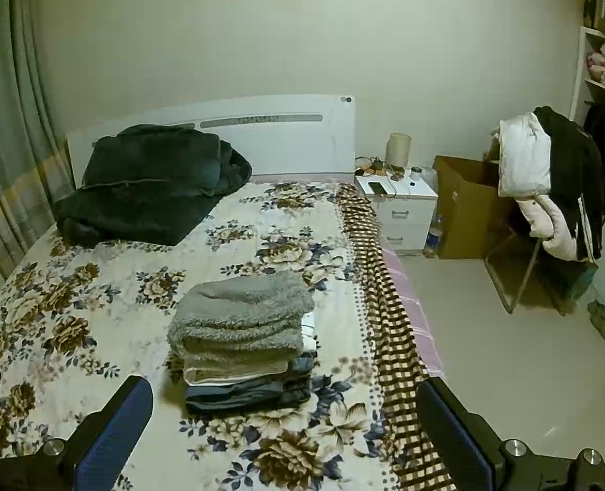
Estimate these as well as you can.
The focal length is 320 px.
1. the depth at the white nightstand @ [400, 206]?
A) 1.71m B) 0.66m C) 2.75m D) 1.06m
A
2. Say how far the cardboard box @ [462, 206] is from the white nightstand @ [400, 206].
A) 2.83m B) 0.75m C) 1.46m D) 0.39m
D
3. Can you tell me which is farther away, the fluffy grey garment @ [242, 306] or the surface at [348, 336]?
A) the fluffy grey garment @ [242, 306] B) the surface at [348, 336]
B
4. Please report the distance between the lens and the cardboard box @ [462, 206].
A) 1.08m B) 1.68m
B
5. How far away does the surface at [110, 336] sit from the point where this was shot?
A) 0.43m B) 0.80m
B
